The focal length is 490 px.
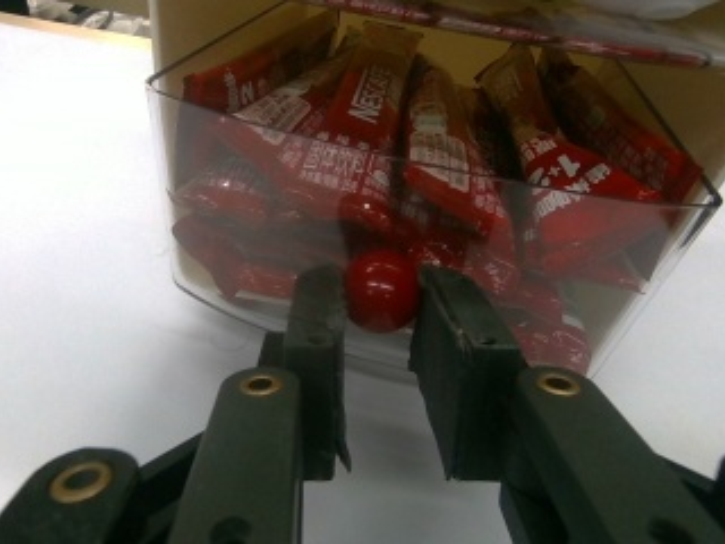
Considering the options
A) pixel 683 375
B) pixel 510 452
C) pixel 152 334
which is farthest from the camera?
pixel 683 375

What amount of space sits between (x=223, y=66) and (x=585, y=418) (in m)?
0.112

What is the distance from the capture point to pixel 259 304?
0.130 metres

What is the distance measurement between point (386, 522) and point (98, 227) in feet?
0.502

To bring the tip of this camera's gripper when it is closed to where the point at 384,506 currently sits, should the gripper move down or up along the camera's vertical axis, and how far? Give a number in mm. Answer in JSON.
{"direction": "down", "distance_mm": 52}

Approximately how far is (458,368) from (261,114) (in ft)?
0.239

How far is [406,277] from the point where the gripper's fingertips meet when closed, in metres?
0.023

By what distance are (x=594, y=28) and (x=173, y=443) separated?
0.134 meters

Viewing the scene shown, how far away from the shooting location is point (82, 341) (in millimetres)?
149

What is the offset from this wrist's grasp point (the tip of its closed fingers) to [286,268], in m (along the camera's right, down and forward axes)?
(-0.021, -0.009, 0.007)

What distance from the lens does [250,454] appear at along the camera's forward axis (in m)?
0.056

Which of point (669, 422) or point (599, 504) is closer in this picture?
point (599, 504)

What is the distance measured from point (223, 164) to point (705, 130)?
105 millimetres

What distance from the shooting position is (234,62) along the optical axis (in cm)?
12.8

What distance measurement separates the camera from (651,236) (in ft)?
0.355

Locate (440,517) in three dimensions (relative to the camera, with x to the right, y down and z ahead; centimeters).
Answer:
(2.0, 6.3, 12.6)

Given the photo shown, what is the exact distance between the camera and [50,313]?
0.155m

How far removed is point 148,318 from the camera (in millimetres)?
160

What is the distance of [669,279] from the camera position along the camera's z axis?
8.75 inches

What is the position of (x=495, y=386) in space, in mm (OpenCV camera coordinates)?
(20, 17, 75)

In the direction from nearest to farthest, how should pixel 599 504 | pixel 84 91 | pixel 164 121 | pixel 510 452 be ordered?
pixel 599 504 → pixel 510 452 → pixel 164 121 → pixel 84 91

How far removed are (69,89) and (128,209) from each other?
133 mm

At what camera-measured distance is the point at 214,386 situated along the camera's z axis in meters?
0.145

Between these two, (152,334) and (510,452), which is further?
(152,334)

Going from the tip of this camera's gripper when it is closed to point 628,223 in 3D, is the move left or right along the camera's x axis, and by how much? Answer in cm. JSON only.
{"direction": "right", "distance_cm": 5.4}

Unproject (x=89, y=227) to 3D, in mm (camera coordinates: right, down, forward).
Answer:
(-109, -18, 189)
